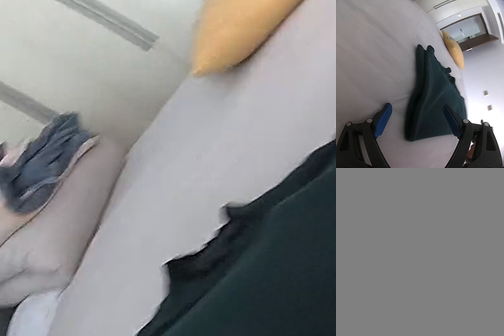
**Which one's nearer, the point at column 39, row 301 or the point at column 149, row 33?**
point at column 39, row 301

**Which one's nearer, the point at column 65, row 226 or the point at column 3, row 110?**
point at column 65, row 226

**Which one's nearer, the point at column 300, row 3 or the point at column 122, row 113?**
point at column 300, row 3

